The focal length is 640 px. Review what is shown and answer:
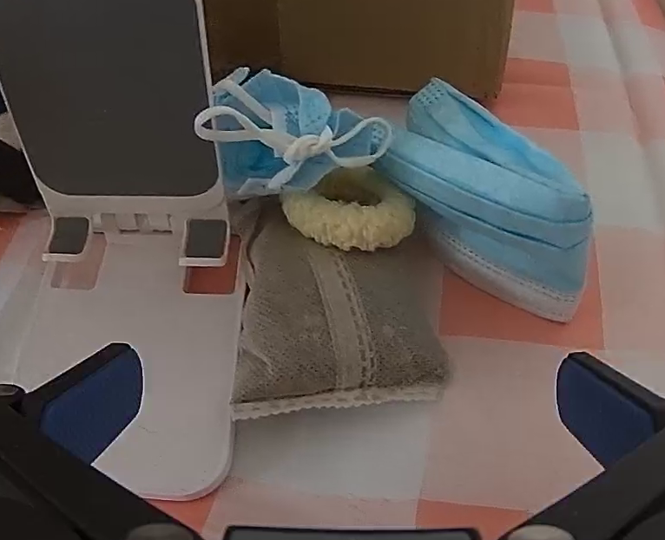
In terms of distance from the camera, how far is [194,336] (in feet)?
0.668

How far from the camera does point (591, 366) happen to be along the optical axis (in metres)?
0.117

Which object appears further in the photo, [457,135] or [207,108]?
[457,135]

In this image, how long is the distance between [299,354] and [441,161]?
0.071 metres

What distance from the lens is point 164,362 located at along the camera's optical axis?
197mm

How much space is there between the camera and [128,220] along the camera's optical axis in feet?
0.705

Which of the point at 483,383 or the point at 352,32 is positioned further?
the point at 352,32

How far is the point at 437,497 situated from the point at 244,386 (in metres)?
0.062

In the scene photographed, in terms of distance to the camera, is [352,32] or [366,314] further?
[352,32]

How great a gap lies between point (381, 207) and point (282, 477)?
3.46 inches

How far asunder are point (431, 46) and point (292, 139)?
0.109 metres

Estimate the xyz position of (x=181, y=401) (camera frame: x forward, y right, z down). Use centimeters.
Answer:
(18.9, -4.5, 4.0)

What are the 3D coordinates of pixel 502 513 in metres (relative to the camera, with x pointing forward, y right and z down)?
(0.167, 0.046, 0.069)

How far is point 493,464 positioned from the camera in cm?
17.7

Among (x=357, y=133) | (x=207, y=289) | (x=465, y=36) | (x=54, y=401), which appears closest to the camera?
(x=54, y=401)

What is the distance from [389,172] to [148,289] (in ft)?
0.294

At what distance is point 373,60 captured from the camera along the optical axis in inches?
10.57

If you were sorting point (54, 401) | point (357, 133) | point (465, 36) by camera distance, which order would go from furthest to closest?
point (465, 36) > point (357, 133) > point (54, 401)

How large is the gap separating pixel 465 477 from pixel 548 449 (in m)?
0.026

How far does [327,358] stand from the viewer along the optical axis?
18.3 cm

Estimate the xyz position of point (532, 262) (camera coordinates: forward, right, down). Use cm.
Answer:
(18.8, 6.0, -0.2)

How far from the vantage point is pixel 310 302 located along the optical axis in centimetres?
19.1

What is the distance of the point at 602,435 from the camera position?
10.8cm
